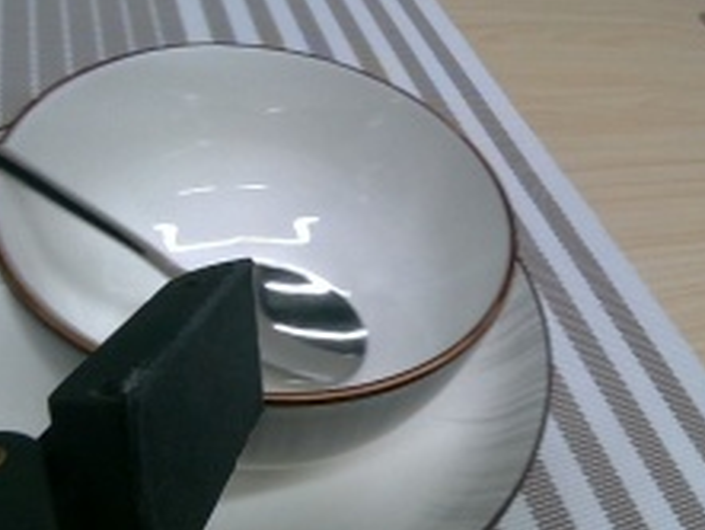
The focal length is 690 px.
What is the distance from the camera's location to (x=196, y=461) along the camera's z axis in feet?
0.257

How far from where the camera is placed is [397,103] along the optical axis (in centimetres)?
19.6

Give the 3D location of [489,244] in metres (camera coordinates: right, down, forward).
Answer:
(0.035, -0.005, 0.171)

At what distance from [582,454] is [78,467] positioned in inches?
6.99

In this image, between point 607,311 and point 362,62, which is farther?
point 362,62

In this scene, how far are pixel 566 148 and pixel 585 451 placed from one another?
168 millimetres

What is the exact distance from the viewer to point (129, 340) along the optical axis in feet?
0.248

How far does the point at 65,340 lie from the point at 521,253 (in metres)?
0.187

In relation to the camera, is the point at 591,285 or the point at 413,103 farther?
the point at 591,285

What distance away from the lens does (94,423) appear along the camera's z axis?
0.066 metres

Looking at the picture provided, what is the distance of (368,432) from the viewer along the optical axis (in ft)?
0.483

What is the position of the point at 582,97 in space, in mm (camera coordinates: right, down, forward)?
(127, -92, 365)

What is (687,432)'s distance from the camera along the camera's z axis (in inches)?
8.75

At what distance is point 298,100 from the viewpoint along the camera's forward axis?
0.200 metres

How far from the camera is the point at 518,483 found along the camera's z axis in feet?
0.534

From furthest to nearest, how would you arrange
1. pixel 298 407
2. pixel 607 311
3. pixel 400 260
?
pixel 607 311, pixel 400 260, pixel 298 407

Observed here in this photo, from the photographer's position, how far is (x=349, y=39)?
0.359 metres

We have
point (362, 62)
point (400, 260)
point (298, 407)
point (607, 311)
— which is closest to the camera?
point (298, 407)

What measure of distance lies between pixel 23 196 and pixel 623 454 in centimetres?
18.2

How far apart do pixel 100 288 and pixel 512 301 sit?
11.7 cm

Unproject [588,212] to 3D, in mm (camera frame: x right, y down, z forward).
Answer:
(105, -23, 296)
